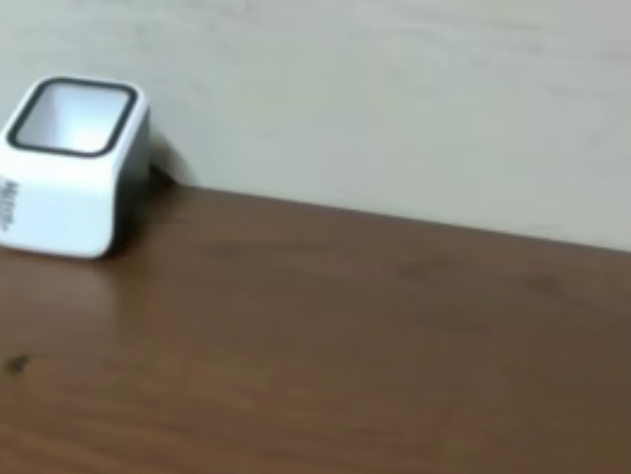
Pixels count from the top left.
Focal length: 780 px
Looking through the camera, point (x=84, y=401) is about 37.4 cm away.
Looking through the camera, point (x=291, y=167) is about 61.6 cm away.
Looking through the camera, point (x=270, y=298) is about 48.1 cm away.
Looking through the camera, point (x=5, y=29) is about 60.7 cm away.
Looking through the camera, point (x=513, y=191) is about 59.5 cm away.
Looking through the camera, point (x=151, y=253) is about 52.3 cm away.
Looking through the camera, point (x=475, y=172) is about 59.3 cm away.
